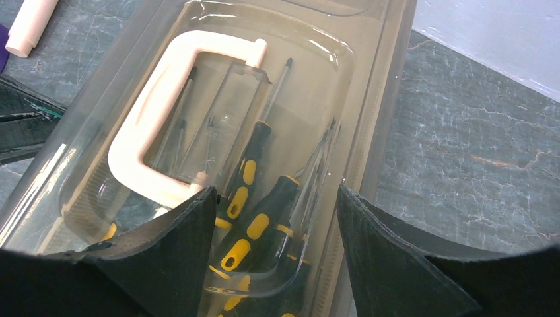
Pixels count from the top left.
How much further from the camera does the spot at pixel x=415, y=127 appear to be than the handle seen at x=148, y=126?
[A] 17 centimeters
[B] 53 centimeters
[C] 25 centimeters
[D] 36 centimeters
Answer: C
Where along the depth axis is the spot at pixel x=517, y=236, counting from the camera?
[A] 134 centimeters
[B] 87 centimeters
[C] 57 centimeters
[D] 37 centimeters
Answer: D
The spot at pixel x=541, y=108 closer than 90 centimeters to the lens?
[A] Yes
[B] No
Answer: A
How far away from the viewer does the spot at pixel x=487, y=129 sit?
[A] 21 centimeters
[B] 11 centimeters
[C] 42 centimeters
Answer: C
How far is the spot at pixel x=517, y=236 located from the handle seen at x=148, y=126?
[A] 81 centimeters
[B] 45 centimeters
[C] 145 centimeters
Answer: B
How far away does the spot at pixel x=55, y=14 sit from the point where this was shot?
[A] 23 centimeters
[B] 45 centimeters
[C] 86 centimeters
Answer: B
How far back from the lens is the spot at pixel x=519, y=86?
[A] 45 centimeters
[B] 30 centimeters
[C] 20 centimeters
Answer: A
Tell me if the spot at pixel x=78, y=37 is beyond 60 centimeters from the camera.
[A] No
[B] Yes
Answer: A
